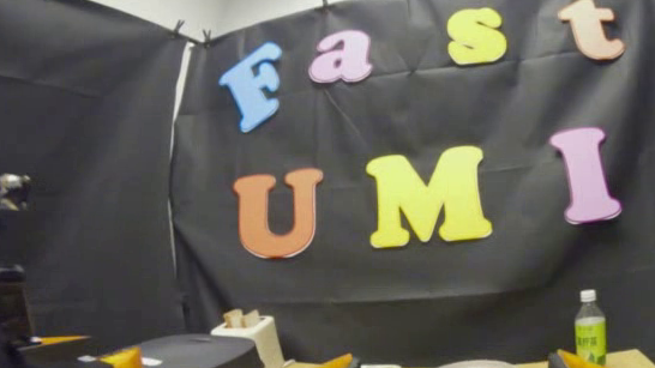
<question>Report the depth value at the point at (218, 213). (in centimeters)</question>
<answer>124.3 cm</answer>
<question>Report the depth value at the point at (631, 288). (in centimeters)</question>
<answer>74.7 cm</answer>
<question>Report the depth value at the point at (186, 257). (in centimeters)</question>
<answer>121.5 cm</answer>
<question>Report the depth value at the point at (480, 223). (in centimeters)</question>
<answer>101.7 cm</answer>
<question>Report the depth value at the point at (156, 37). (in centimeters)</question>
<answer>153.2 cm</answer>
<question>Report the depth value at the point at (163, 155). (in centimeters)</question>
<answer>133.8 cm</answer>
